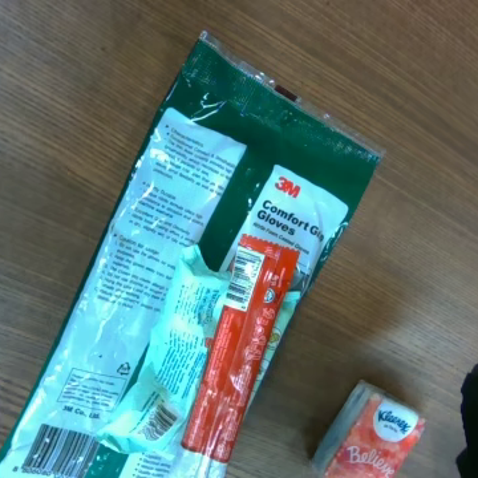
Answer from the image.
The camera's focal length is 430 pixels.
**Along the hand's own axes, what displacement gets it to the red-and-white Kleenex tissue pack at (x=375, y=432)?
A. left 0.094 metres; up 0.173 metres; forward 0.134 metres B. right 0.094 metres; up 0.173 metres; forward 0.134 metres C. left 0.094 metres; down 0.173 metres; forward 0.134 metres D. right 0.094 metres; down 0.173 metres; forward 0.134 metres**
D

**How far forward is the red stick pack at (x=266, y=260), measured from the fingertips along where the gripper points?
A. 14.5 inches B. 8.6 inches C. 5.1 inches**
C

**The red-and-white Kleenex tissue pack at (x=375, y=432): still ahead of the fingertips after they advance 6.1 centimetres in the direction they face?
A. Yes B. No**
A

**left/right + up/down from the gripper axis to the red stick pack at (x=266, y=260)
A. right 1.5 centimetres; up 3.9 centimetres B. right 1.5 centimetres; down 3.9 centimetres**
B

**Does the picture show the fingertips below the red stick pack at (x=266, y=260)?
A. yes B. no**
A

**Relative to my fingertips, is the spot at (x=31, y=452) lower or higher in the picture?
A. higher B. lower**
B

